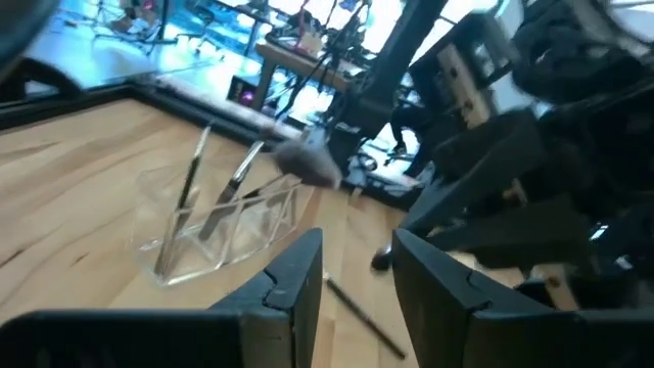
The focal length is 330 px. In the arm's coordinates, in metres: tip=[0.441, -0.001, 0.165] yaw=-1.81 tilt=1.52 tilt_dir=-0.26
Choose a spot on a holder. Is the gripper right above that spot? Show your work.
Holder: at (178, 256)
Spot straight below the gripper: below the picture
Offset right in the picture ≈ -0.102 m
Offset up in the picture ≈ 0.162 m
Picture right, in the arm's axes = (cos(yaw), sin(yaw)) = (cos(-1.81), sin(-1.81)) = (-0.237, -0.972)
Picture up, in the arm's axes = (-sin(yaw), cos(yaw)) = (0.972, -0.237)
Move = offset right * picture right + offset up * picture up = -0.102 * (-0.237, -0.972) + 0.162 * (0.972, -0.237) = (0.182, 0.061) m
Goal = tip + move = (0.441, -0.001) + (0.182, 0.061) = (0.623, 0.060) m
Distance to move = sqrt(0.182^2 + 0.061^2) = 0.192 m
Lined up (within 0.02 m)? 0.192 >= 0.02, so no
